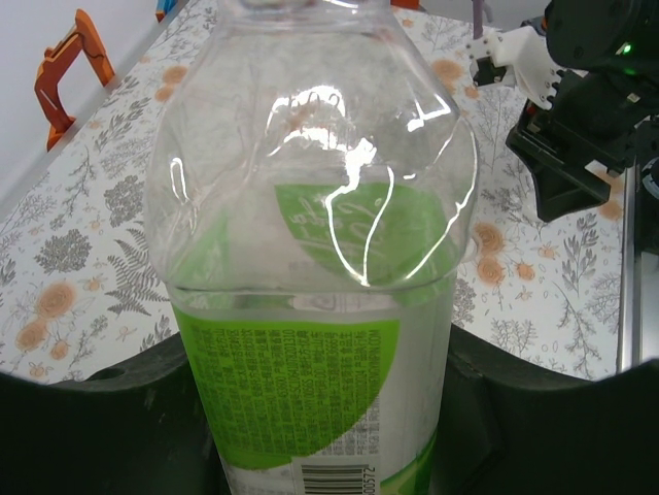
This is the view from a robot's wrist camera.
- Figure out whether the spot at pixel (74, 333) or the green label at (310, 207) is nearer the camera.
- The green label at (310, 207).
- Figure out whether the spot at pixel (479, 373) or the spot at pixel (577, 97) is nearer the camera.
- The spot at pixel (479, 373).
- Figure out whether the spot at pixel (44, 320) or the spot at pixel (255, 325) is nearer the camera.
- The spot at pixel (255, 325).
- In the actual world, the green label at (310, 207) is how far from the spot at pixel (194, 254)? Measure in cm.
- 2.1 cm.
